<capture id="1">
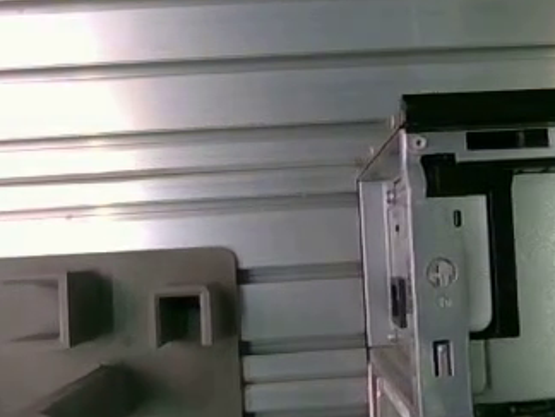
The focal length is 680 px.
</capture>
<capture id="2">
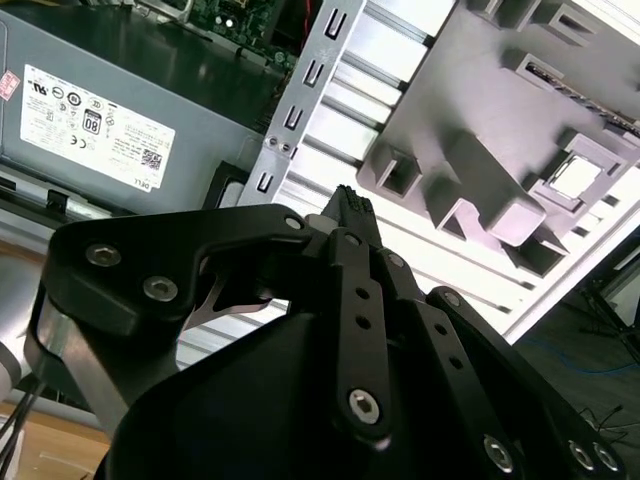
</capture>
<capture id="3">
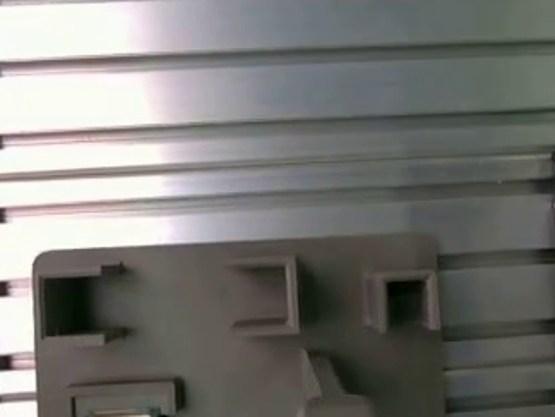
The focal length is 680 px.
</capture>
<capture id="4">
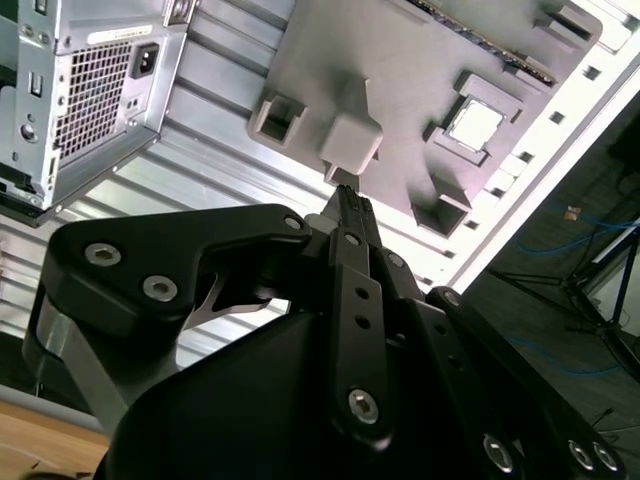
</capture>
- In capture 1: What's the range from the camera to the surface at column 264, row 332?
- 38.0 cm
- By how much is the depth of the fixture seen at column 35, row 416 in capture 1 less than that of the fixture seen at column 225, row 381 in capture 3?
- 11.5 cm
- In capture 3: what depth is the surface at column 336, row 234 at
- 37.6 cm
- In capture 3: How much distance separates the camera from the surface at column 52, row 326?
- 33.8 cm
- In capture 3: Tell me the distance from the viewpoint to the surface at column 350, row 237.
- 37.1 cm
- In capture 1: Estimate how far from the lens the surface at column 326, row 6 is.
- 39.2 cm
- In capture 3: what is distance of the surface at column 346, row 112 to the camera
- 38.1 cm
